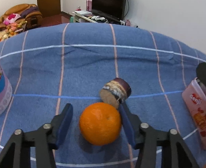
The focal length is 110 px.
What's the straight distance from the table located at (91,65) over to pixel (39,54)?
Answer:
From the table located at (91,65) to pixel (39,54) it is 0.099 m.
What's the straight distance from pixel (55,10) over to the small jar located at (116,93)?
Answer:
From pixel (55,10) to the small jar located at (116,93) it is 4.331 m.
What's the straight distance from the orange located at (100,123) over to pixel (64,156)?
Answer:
From the orange located at (100,123) to pixel (64,156) it is 0.060 m.
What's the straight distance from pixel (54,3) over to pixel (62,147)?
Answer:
From pixel (54,3) to pixel (62,147) it is 4.336 m.
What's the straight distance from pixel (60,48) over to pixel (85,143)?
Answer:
From pixel (60,48) to pixel (85,143) it is 0.152 m.
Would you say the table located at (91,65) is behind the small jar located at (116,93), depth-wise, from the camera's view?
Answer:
Yes.
